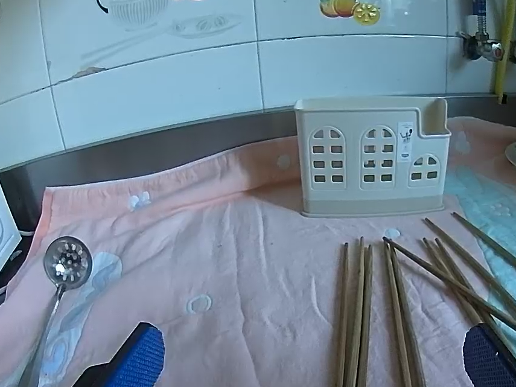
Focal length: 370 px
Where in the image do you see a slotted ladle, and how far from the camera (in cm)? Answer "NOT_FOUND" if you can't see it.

(59, 291), 35.7 centimeters

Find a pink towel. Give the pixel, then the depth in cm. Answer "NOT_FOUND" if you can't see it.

(219, 291), 36.3 centimeters

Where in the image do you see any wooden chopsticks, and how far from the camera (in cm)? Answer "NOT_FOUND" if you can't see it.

(408, 315), 31.5 centimeters

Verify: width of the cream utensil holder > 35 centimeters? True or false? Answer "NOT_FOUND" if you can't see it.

False

